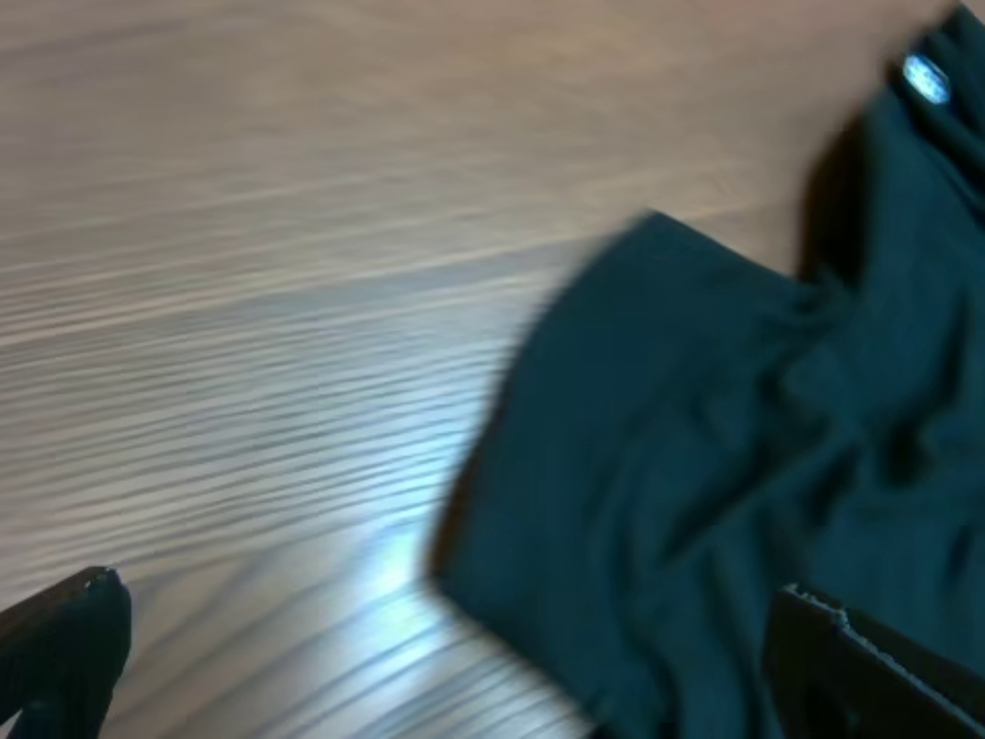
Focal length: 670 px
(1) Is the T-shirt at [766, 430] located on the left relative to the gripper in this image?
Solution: No
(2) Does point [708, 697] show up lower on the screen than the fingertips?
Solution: Yes
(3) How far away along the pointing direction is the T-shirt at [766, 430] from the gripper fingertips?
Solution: 0.157 meters
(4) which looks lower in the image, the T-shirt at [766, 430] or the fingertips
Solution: The fingertips
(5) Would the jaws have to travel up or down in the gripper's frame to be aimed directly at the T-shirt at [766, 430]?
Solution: Down
